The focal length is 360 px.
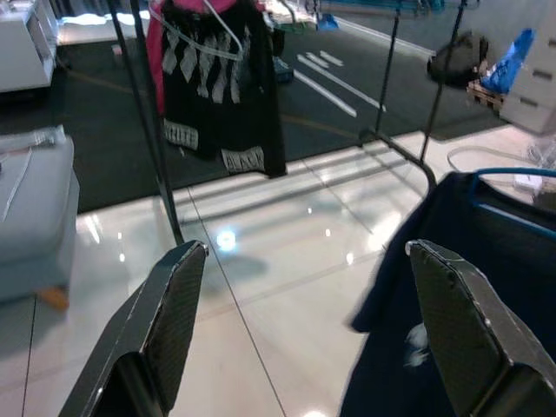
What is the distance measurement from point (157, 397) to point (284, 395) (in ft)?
2.89

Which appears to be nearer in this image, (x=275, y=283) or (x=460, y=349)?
(x=460, y=349)

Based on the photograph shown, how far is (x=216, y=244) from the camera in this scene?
122.4 centimetres

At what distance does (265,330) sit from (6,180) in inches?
31.14

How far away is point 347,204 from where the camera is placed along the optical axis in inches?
53.91

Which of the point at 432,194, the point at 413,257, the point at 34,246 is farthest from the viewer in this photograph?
the point at 34,246

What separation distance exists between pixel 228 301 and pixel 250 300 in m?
0.07

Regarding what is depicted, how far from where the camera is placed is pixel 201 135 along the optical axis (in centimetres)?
99.6

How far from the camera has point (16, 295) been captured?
0.86 meters

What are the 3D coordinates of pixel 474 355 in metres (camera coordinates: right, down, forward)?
(0.042, 0.032, 0.076)

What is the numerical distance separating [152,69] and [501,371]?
40.78 inches

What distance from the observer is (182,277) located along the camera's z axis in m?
0.09

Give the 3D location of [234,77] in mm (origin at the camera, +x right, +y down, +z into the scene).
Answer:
(-117, -309, 840)

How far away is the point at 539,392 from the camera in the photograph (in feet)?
0.22

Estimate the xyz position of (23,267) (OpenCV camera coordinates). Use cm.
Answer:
(-61.1, 14.1, 81.7)

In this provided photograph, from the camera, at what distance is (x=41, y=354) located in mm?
879

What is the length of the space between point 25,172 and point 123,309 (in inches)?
42.76

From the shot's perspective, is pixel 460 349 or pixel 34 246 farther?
pixel 34 246

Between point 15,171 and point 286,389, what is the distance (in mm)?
911

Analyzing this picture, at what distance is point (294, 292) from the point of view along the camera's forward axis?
42.59 inches

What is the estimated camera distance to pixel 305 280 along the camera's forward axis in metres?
1.12

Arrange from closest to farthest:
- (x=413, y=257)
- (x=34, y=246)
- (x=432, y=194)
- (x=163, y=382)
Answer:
(x=163, y=382)
(x=413, y=257)
(x=432, y=194)
(x=34, y=246)
